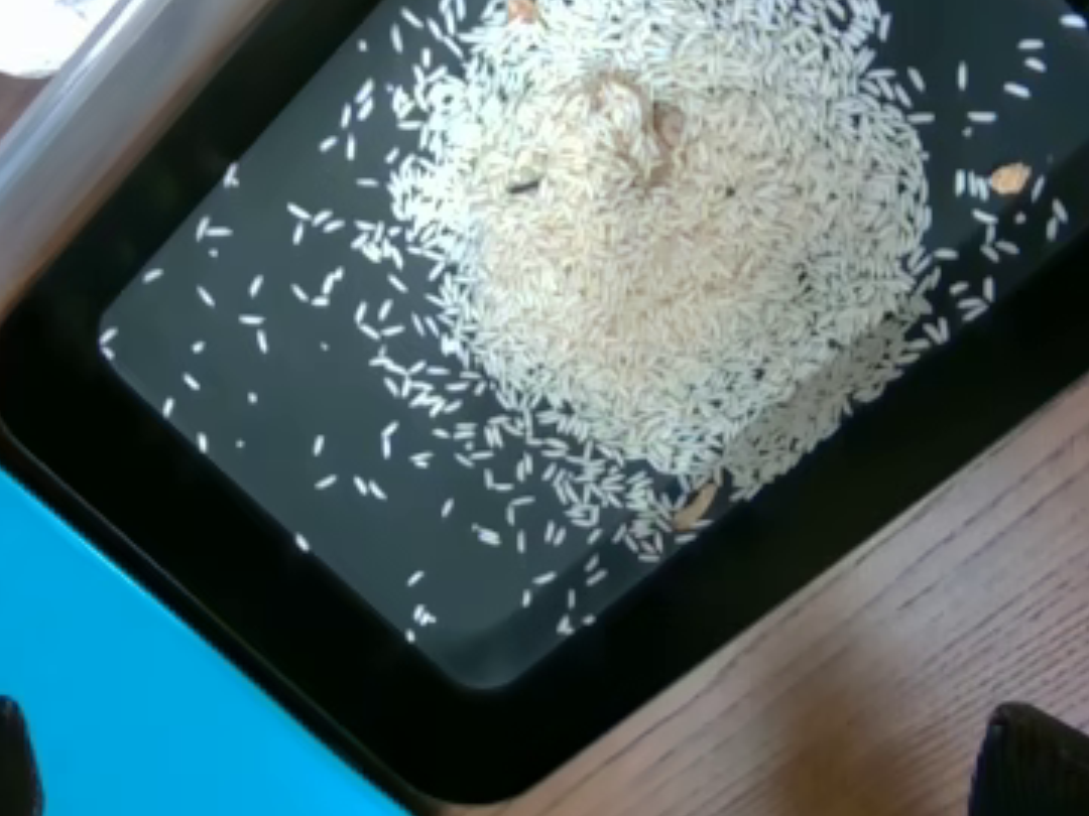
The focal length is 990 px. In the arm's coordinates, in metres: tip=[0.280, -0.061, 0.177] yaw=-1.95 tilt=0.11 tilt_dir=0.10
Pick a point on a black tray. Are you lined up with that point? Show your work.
Black tray: pixel (470, 711)
Going straight down, the gripper lands at: (539, 306)
Error right in the image ≈ -0.019 m
Error up in the image ≈ -0.129 m
Image right, in the arm's axes = (cos(yaw), sin(yaw)) = (cos(-1.95), sin(-1.95)) = (-0.370, -0.929)
Image up, in the arm's axes = (-sin(yaw), cos(yaw)) = (0.929, -0.370)
Move = error right × image right + error up × image up = -0.019 × (-0.370, -0.929) + (-0.129) × (0.929, -0.370) = (-0.113, 0.065) m
Target = tip + move = (0.280, -0.061) + (-0.113, 0.065) = (0.167, 0.004) m
Length of the move = √((-0.113)² + 0.065²) = 0.130 m
Lined up (within 0.02 m)? 0.130 ≥ 0.02, so no
